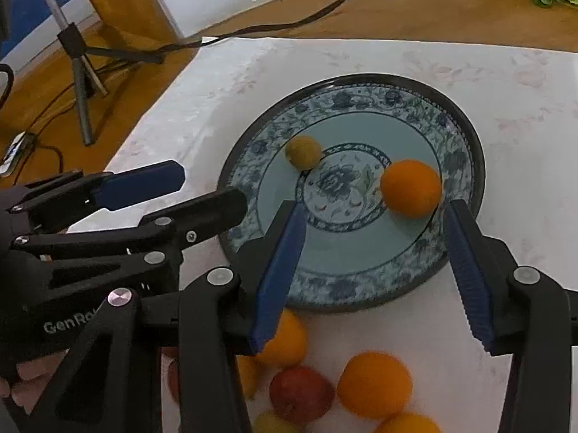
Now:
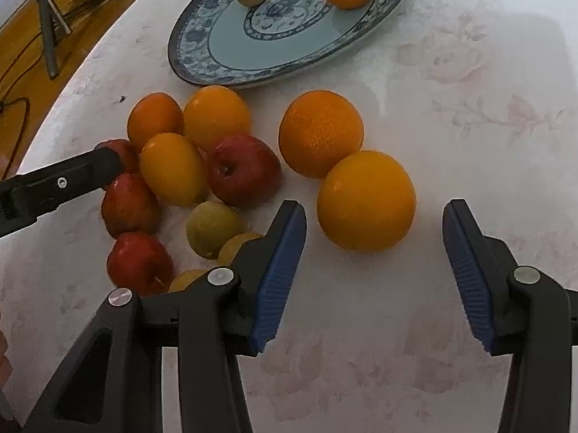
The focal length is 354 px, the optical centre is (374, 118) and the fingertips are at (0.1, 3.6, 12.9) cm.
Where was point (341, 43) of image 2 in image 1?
[401, 276]
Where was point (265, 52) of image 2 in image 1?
[319, 250]
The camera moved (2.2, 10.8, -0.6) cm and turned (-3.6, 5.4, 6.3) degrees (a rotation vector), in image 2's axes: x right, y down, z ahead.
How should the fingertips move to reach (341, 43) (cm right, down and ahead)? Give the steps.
Match in image 1: (401, 276)
Lens distortion: large, but it has little effect on this depth
Without the rotation = (401, 276) rotated by (3.6, -5.4, -6.3) degrees = (383, 247)
Shift in y = 247 - 43 = 204 px
Pixels from centre = 247 - 118 = 129 px
Depth = (focal length · move down - pixels from centre · move ahead) / shift = (354 · 10.8 - 129 · (-0.6)) / 204 = (3823.2 - (-77.4)) / 204 = 3900.6 / 204 = 19.1 cm
Right of the camera ≈ -1.8 cm
Down from the camera ≈ -4.2 cm
From the fingertips = (right, down, depth) - fingertips = (-1.8, -4.2, 19.1) - (0.1, 3.6, 12.9) = (-1.9, -7.8, 6.2) cm
Is that point where the fingertips would close? no
